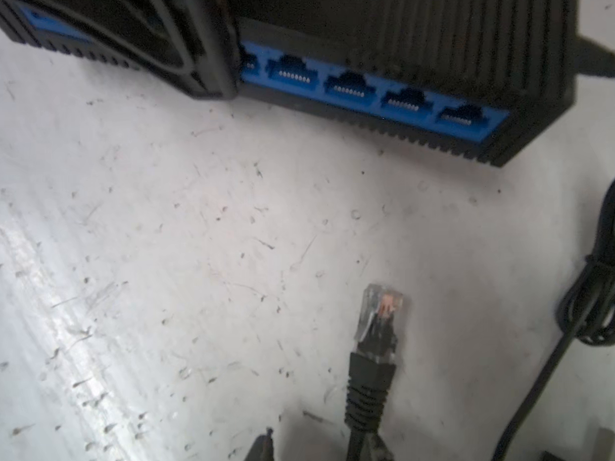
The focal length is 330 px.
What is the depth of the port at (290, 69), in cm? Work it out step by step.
True size ≈ 1.3 cm
Edges: (267, 63), (317, 76)
Apparent size = sqrt((317 - 267)^2 + (76 - 63)^2) = 52 px
Distance = focal length * true size / apparent size = 330 * 1.3 / 52 = 8.2 cm
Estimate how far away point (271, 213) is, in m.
0.115
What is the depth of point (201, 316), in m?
0.108
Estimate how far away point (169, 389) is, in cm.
10.4
